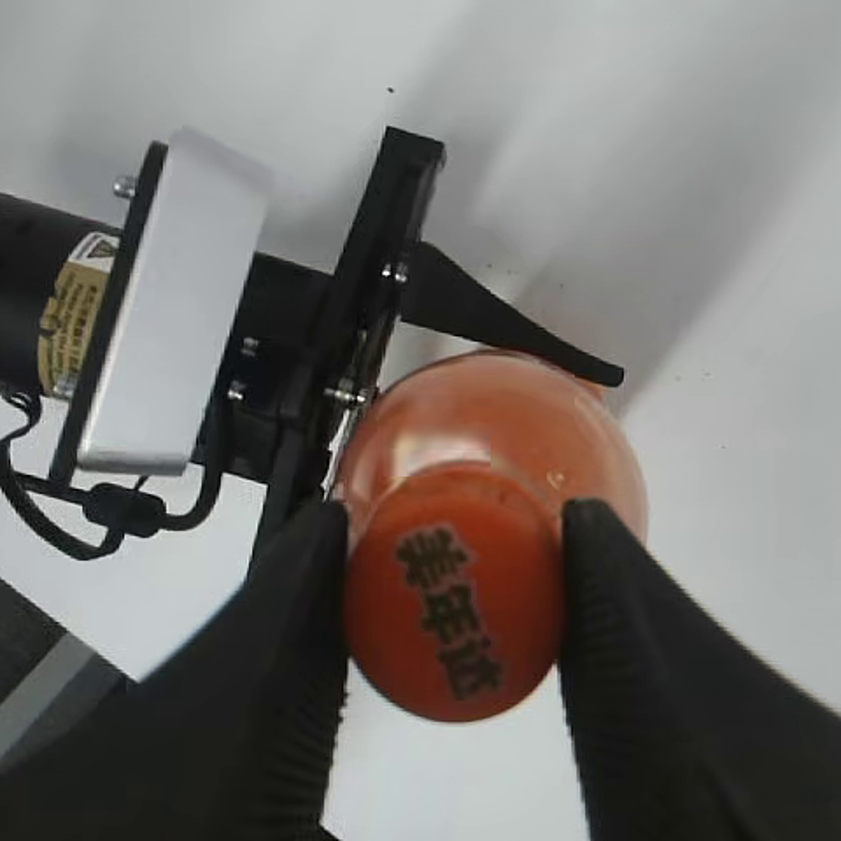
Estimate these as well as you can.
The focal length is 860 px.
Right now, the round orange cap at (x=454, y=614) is 1.6 cm from the gripper tips.
